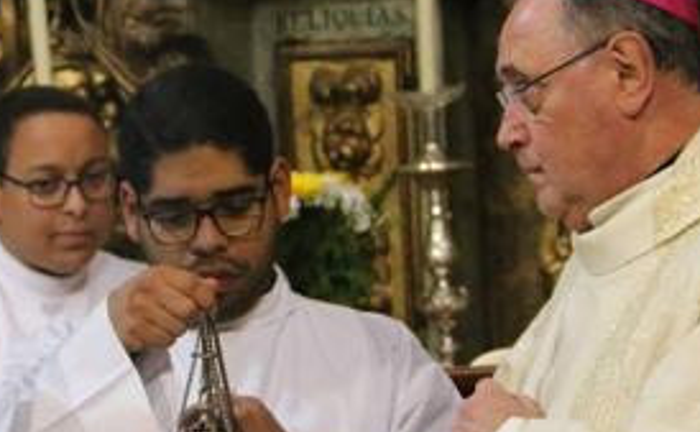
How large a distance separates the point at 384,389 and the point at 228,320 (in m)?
0.30

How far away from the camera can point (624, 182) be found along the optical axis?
482cm

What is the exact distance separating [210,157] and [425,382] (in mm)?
581

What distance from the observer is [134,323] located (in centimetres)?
527

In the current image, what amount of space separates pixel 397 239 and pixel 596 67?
2516 millimetres

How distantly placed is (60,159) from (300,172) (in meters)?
0.79

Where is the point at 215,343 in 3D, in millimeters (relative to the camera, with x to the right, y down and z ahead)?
(-205, 195, 4950)

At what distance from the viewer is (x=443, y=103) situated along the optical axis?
614 cm

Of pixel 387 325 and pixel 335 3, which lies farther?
pixel 335 3

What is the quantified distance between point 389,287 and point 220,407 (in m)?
2.30

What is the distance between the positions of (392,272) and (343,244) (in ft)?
1.91

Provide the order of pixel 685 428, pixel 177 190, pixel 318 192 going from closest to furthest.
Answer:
pixel 685 428, pixel 177 190, pixel 318 192

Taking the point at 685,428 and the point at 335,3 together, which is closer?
the point at 685,428

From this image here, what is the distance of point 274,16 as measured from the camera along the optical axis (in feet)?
24.6

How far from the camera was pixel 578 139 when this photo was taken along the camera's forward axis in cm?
479

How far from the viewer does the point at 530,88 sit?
4784 millimetres

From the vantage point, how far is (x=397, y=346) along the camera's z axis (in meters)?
5.76

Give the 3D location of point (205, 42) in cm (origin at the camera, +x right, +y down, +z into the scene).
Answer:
(-32, -39, 724)

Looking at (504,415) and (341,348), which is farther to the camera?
(341,348)

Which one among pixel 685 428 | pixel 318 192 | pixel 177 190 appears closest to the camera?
pixel 685 428

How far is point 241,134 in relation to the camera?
18.0 feet

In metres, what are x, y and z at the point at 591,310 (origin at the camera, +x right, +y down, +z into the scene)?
(0.37, 0.14, 4.97)

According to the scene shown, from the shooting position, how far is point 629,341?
474cm
